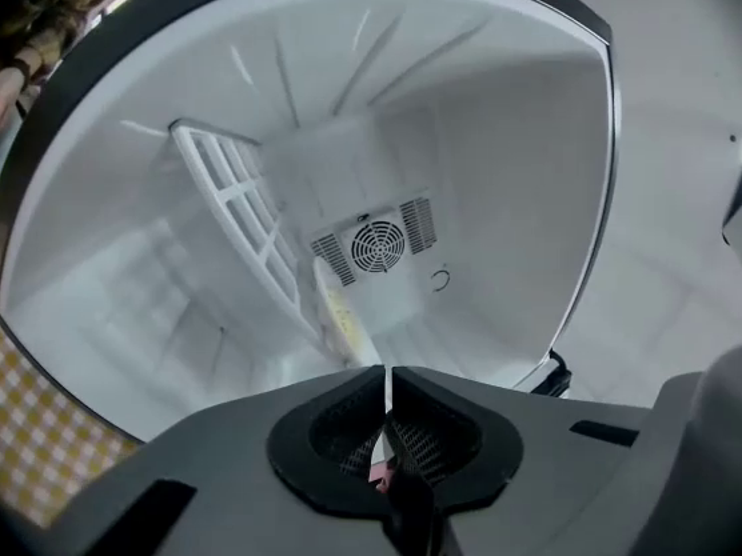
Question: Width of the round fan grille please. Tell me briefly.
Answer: Somewhere near 82 mm.

